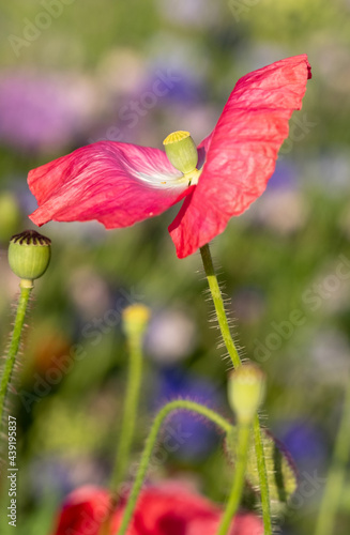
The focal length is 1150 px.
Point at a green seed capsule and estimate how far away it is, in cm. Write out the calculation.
Pixel: (29, 255)
Opposite edges: (28, 280), (31, 230)
Size in the image = √((31 - 28)² + (280 - 230)²) = 50 px
Real size ≈ 1.4 cm
Distance = focal length × real size / size in the image = 1150 × 1.4 / 50 = 32.2 cm
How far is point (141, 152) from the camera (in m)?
0.36
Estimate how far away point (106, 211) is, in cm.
29.7
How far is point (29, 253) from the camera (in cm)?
30.8
